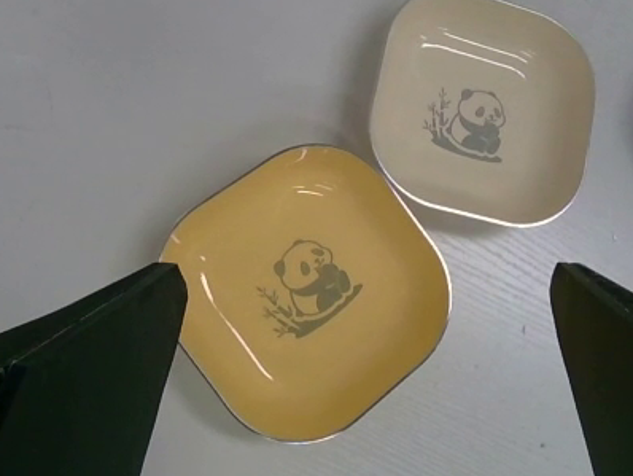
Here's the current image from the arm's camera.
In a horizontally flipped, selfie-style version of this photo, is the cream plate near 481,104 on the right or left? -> left
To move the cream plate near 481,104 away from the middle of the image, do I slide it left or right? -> right
